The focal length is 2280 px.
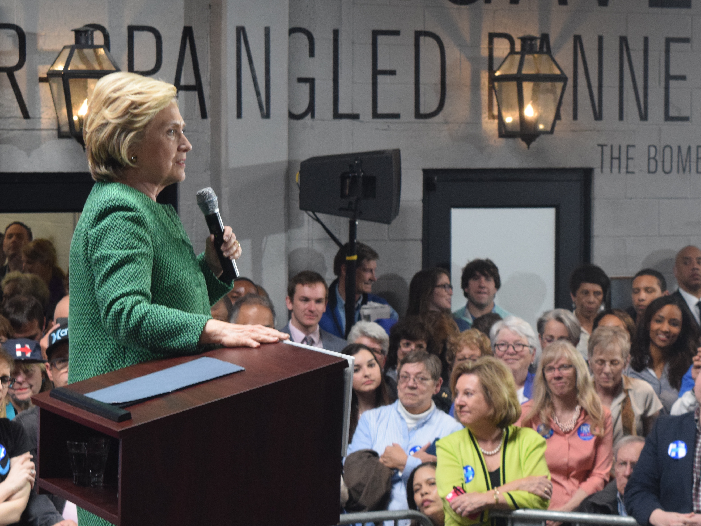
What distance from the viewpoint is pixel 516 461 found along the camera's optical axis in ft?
23.4

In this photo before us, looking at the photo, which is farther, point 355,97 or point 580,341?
point 355,97

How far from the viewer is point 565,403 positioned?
26.5ft

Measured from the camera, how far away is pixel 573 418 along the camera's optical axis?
801 cm

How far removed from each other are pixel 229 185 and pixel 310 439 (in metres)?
10.3

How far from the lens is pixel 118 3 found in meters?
13.1

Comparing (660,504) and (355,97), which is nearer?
(660,504)

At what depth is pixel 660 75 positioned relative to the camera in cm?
1461

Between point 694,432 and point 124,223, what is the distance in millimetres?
4317

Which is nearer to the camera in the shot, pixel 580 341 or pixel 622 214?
pixel 580 341

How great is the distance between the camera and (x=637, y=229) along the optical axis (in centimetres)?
1455

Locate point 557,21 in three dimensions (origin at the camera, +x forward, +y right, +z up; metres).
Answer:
(14.27, 1.29, 1.51)

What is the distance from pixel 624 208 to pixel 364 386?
615 centimetres

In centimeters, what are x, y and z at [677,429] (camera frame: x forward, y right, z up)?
(715, 103, -52)

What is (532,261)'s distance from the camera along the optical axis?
1427cm

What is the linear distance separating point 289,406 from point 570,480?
512 cm

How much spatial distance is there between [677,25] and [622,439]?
7.13 m

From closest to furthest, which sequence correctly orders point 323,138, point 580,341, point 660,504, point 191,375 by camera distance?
point 191,375 → point 660,504 → point 580,341 → point 323,138

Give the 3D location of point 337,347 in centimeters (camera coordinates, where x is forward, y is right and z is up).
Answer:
(1086, -6, -40)

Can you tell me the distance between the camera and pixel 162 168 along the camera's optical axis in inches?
126

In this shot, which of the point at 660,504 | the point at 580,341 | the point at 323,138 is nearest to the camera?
the point at 660,504

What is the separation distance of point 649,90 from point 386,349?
15.7 ft

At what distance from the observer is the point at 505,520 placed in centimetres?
681
